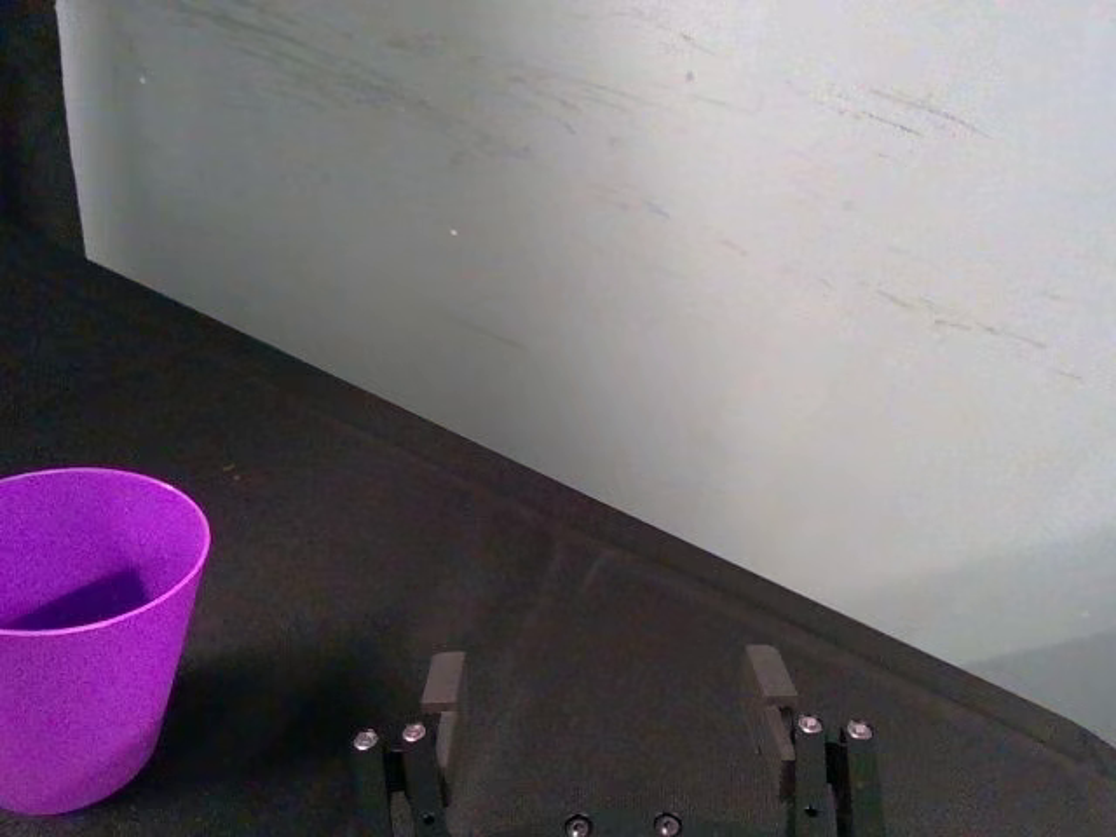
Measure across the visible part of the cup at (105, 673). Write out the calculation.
Actual size ≈ 9.9 cm
Endpoints: (105, 469), (105, 797)
Apparent size = 797 − 469 = 328 px
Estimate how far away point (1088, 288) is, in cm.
55.1
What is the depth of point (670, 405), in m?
0.702
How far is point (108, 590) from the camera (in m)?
0.214
